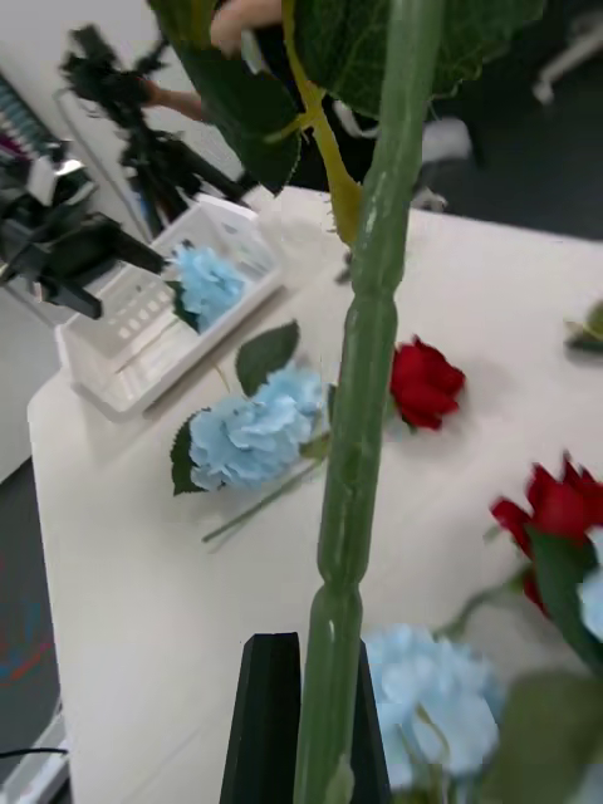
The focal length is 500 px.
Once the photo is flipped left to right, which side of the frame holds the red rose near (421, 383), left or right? Left
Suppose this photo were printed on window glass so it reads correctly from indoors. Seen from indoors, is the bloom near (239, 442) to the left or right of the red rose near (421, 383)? Left
